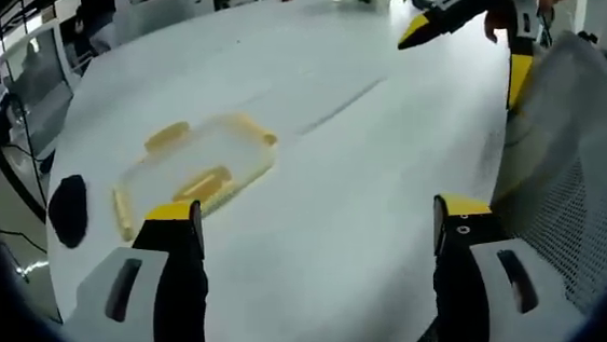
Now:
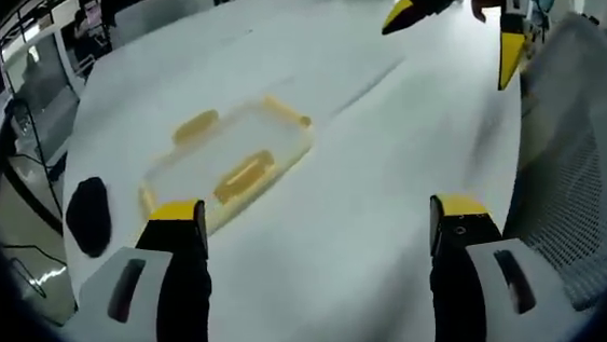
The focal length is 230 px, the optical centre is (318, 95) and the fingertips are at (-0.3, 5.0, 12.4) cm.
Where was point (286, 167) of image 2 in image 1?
[244, 184]
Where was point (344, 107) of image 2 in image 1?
[313, 126]
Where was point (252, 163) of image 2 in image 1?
[208, 178]
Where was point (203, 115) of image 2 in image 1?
[173, 127]
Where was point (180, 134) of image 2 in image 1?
[153, 142]
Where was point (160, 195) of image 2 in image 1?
[133, 198]
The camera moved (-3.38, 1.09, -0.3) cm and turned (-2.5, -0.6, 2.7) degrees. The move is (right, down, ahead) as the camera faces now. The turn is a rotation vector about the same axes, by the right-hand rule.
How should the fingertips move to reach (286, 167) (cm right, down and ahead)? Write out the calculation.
In image 1: (244, 184)
Lens distortion: too large to triangulate
Depth ≈ 20.6 cm
Right of the camera ≈ -3.0 cm
Down from the camera ≈ 6.8 cm
Offset = (right, down, depth) - fingertips = (-3.0, 6.8, 20.6) - (-0.3, 5.0, 12.4) = (-2.7, 1.8, 8.2) cm
Between the fingers? no
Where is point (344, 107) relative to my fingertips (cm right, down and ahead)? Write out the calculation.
In image 1: (313, 126)
Lens distortion: small
Corrected for the turn = (313, 126) rotated by (2.5, 0.6, -2.7) degrees = (317, 116)
Shift in x = 317 - 344 = -27 px
Pixels from centre = 317 - 318 = -1 px
Depth = (focal length · move right - pixels from centre · move ahead) / shift = (230 · (-3.38) - (-1) · (-0.3)) / (-27) = (-777.4 - 0.3) / (-27) = -777.7 / (-27) = 28.8 cm
Right of the camera = (x - centre x) · depth / focal length = (344 - 318) · 28.8 / 230 = 3.3 cm
Down from the camera = (y - centre y) · depth / focal length = (107 - 95) · 28.8 / 230 = 1.5 cm
Offset = (right, down, depth) - fingertips = (3.3, 1.5, 28.8) - (-0.3, 5.0, 12.4) = (3.6, -3.5, 16.4) cm
Between the fingers? no
